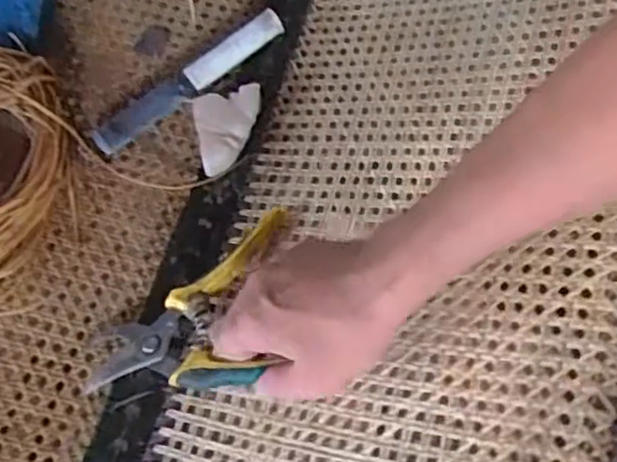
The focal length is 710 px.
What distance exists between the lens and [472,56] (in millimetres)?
542

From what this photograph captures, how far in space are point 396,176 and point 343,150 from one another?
0.06 metres

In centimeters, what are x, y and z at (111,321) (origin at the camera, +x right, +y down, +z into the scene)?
(-14.9, 6.9, 54.9)

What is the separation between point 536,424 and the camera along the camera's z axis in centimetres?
39.7

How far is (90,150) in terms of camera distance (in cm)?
59.6

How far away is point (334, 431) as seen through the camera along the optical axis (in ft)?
1.51

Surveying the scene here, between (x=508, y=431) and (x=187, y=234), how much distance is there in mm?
293

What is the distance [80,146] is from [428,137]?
0.928ft

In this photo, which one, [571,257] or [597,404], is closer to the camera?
[597,404]

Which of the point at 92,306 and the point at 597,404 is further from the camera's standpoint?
the point at 92,306

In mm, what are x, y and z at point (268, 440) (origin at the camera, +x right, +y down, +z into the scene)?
(-26, 140, 480)

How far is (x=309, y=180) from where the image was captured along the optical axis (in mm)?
561

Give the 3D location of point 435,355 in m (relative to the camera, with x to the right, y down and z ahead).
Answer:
(0.080, 0.078, 0.447)

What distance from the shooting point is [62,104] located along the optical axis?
611 millimetres

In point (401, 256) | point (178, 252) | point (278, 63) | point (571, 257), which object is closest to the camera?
point (401, 256)

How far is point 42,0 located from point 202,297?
11.52 inches

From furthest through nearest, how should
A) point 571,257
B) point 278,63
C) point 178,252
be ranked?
1. point 278,63
2. point 178,252
3. point 571,257

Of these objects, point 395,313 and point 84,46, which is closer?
point 395,313

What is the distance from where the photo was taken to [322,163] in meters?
0.56

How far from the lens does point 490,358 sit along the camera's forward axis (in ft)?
1.40

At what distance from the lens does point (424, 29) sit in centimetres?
57.9

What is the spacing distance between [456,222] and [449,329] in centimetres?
10.9

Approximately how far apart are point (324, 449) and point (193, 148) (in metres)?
0.27
